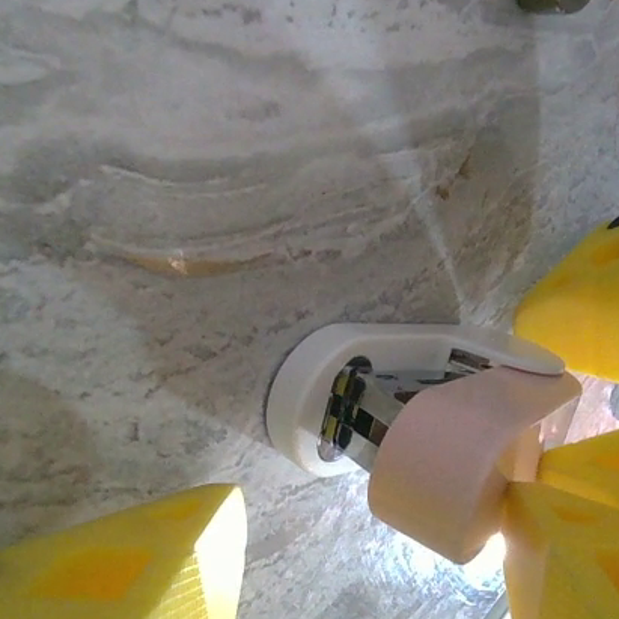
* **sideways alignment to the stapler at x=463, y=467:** Right by 1.3 cm.
